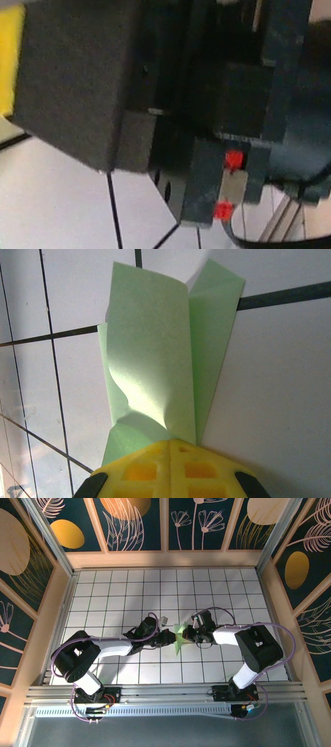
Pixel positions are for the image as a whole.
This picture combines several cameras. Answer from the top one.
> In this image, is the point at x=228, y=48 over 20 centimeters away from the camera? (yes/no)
no
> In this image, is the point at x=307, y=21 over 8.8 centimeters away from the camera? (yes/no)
yes
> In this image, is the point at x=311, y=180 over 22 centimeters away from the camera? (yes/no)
no
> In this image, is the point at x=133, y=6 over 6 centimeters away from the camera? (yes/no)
yes
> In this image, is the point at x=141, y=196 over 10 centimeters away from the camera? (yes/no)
yes
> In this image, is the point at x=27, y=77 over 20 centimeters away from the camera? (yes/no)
no
